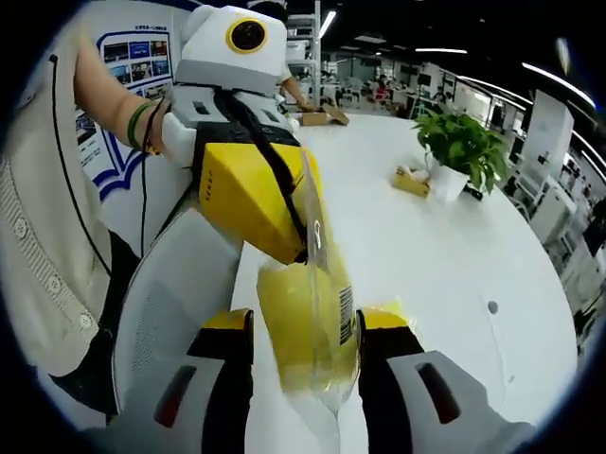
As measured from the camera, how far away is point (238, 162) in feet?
0.204

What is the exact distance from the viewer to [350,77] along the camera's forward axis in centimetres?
456.7

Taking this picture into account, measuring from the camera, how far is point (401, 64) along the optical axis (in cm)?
384.9

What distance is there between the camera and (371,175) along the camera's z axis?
706 mm

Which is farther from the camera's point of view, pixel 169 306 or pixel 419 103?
pixel 419 103

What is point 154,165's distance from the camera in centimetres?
145.2

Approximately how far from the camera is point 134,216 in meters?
1.249

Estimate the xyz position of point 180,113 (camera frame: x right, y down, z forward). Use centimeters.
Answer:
(-5.9, -5.2, 7.1)

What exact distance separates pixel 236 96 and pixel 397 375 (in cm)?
16.7

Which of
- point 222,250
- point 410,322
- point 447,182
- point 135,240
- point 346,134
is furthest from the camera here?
point 135,240

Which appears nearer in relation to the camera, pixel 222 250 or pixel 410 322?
pixel 410 322

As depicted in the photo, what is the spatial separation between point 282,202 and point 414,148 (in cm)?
114.9

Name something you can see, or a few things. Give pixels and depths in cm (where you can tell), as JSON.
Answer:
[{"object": "bagged block", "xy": [307, 322]}, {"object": "potted plant", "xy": [461, 151], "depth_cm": 41.3}]

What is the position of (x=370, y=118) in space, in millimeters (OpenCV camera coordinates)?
(544, -863, 1415)

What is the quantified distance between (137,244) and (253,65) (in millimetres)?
1848

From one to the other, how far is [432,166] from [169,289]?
811 mm

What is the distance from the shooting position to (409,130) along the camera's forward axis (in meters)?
1.212

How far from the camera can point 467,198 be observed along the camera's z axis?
60.6 centimetres
